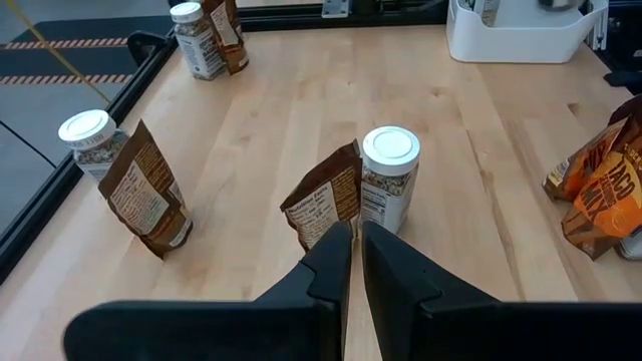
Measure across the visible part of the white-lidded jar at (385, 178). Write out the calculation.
True size: about 4.2 cm
Endpoints: (362, 178), (414, 179)
Size in pixels = sqrt((414 - 362)^2 + (179 - 178)^2) = 52 px
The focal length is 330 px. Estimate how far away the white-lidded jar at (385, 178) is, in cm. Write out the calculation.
Distance = focal length * true size / size in pixels = 330 * 4.2 / 52 = 26.7 cm
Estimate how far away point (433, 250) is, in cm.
30.8
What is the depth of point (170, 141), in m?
0.44
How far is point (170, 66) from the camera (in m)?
0.57
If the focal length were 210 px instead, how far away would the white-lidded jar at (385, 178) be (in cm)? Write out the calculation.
Distance = focal length * true size / size in pixels = 210 * 4.2 / 52 = 17.0 cm
